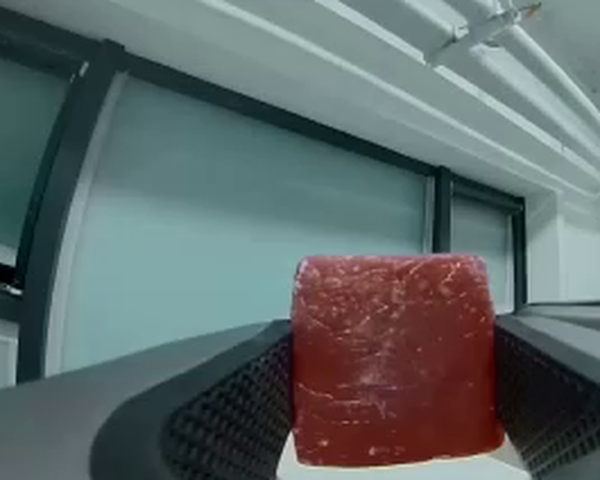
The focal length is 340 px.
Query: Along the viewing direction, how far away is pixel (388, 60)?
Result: It's 116.8 cm away.
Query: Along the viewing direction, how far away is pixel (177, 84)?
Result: It's 118.1 cm away.
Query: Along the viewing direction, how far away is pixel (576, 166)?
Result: It's 182.9 cm away.
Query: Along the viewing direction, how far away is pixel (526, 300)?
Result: It's 198.1 cm away.
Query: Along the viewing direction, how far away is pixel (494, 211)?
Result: It's 201.1 cm away.
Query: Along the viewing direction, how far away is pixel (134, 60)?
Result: It's 110.1 cm away.
